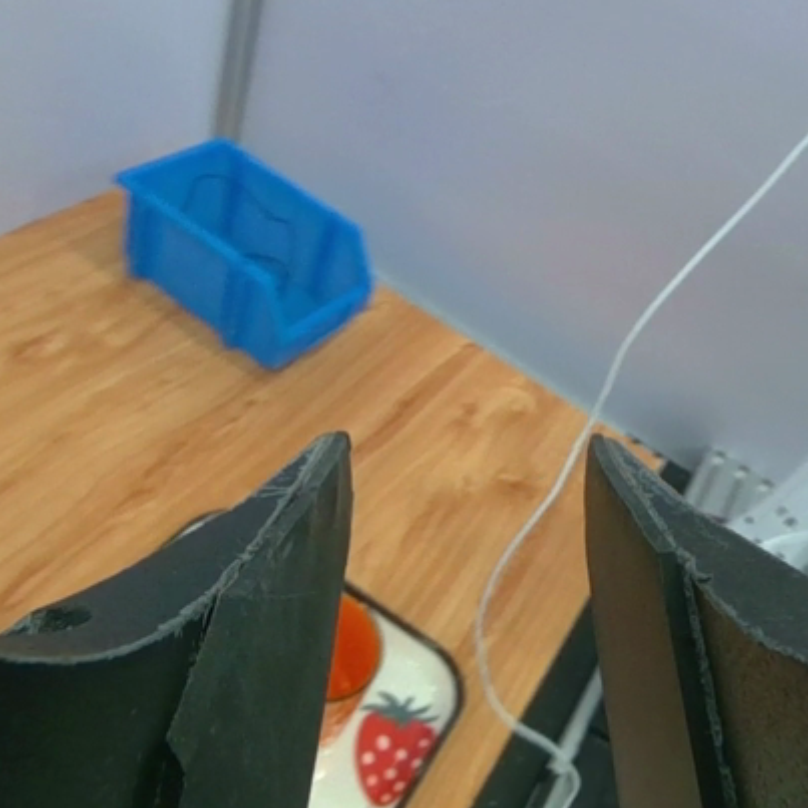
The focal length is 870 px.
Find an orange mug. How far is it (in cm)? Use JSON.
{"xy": [355, 662], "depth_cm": 61.0}
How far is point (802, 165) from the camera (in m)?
0.822
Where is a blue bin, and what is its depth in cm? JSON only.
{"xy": [225, 255], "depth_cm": 82.8}
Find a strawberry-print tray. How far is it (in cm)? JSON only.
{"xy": [373, 760], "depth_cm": 62.8}
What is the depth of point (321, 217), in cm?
93.5
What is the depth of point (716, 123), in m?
0.840
